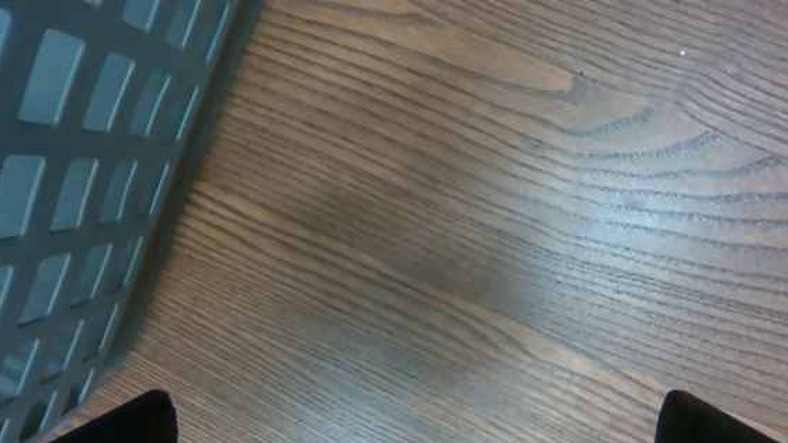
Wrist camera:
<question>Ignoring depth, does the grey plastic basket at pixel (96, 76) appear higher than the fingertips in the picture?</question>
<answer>yes</answer>
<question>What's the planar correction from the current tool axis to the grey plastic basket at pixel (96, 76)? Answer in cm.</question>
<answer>left: 9.8, then up: 6.0</answer>
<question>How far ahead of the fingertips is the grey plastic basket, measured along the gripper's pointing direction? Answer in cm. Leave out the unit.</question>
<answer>8.2</answer>
